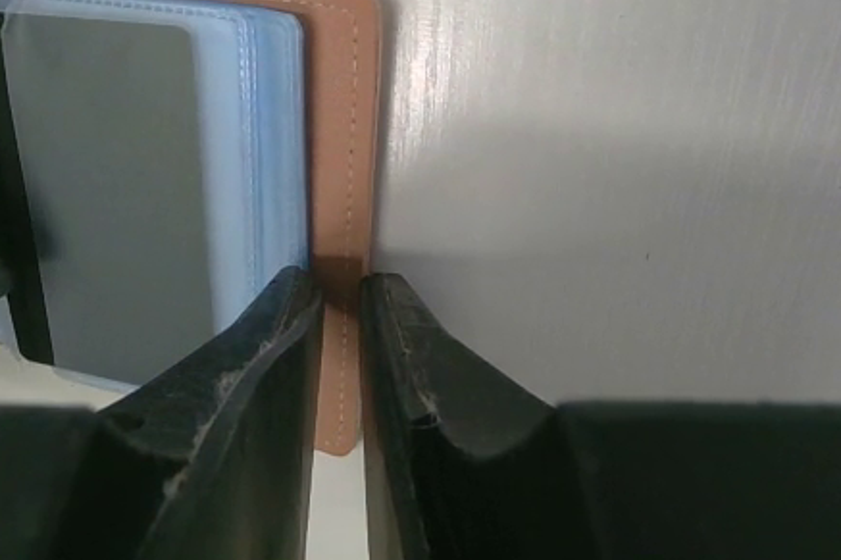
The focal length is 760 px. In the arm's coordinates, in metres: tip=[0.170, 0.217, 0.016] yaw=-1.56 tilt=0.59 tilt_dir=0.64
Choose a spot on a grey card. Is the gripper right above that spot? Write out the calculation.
Grey card: pixel (101, 89)
Going straight down, the gripper lands at: (342, 284)
Error right in the picture: about -0.049 m
Error up in the picture: about 0.037 m
Picture right, in the arm's axes = (cos(yaw), sin(yaw)) = (cos(-1.56), sin(-1.56)) = (0.011, -1.000)
Picture up, in the arm's axes = (-sin(yaw), cos(yaw)) = (1.000, 0.011)
Move = error right * picture right + error up * picture up = -0.049 * (0.011, -1.000) + 0.037 * (1.000, 0.011) = (0.036, 0.049) m
Goal = tip + move = (0.170, 0.217) + (0.036, 0.049) = (0.206, 0.266) m
Length of the move = sqrt(0.036^2 + 0.049^2) = 0.061 m
Lined up (within 0.02 m)? 0.061 >= 0.02, so no
